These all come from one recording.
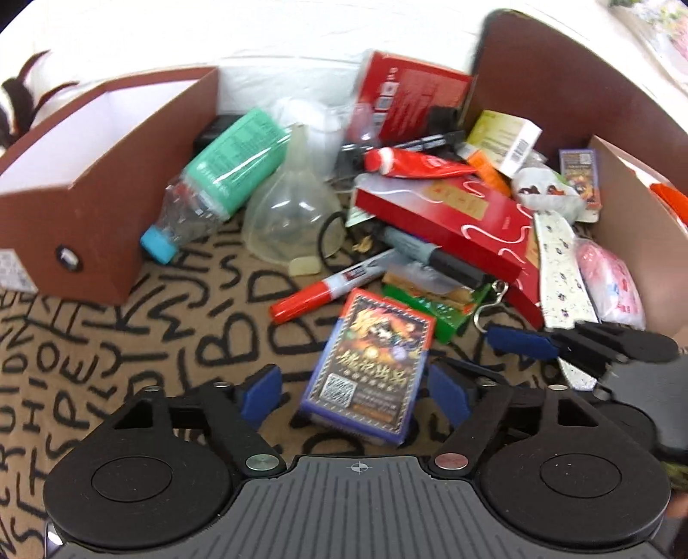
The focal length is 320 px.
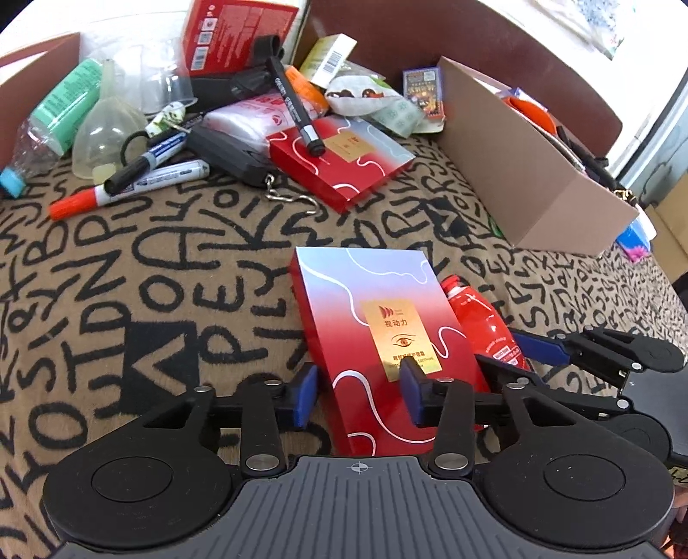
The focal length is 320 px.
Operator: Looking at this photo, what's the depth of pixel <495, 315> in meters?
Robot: Maybe 0.212 metres.
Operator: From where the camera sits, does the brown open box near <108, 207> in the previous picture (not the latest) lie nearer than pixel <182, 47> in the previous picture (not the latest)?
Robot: Yes.
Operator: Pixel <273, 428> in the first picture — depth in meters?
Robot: Close to 0.164 metres.
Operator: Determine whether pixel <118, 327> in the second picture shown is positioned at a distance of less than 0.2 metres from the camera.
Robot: Yes.
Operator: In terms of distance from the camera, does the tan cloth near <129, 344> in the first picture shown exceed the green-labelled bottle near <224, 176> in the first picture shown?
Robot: No.
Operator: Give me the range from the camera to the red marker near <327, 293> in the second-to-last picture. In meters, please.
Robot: It's roughly 0.217 metres from the lens.
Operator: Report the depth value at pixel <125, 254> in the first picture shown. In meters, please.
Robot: 0.189 metres, roughly.
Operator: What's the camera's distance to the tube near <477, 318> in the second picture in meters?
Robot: It's about 0.209 metres away.
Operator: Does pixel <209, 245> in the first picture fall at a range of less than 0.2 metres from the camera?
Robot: No.
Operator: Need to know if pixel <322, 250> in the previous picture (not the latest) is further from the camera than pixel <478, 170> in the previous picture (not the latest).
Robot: No.
